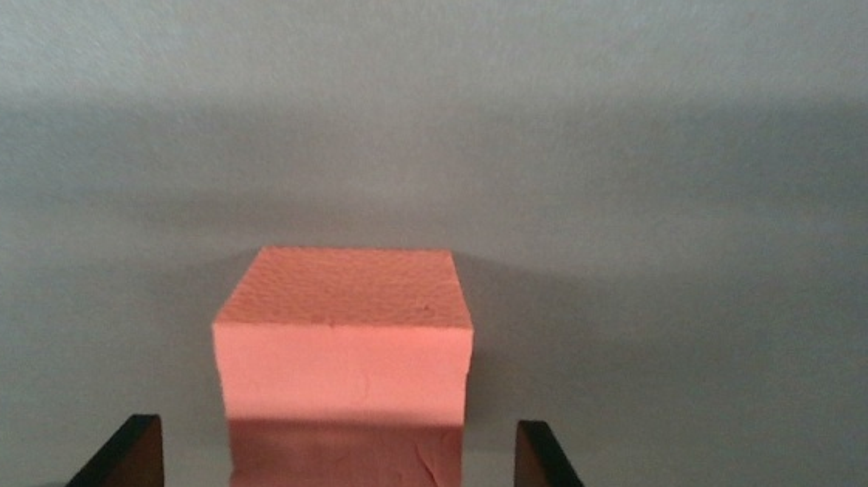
- How much should the hand move up or down, in its own frame, to line up with the orange block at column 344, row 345?
- 4 centimetres up
- Please report the distance between the lens and the orange block.
- 13 centimetres
